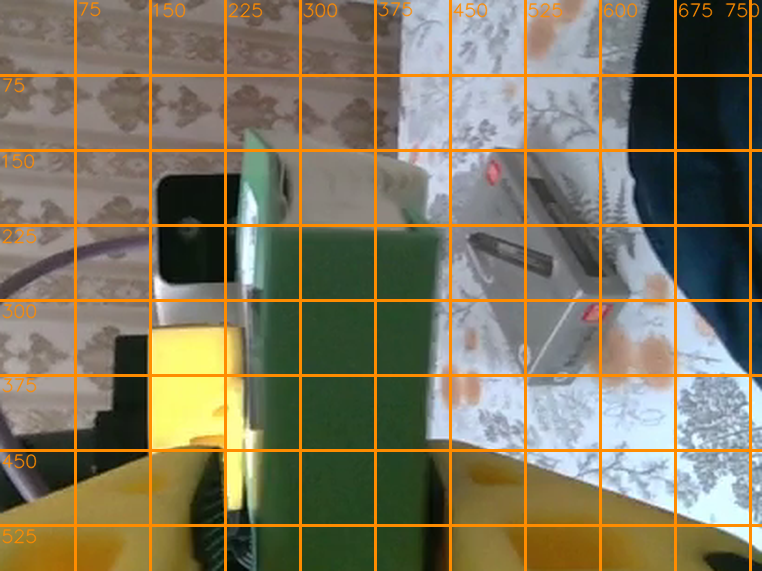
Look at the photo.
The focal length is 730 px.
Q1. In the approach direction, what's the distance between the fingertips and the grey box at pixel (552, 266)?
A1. 12.3 in ahead.

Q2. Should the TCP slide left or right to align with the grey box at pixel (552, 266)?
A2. Right!

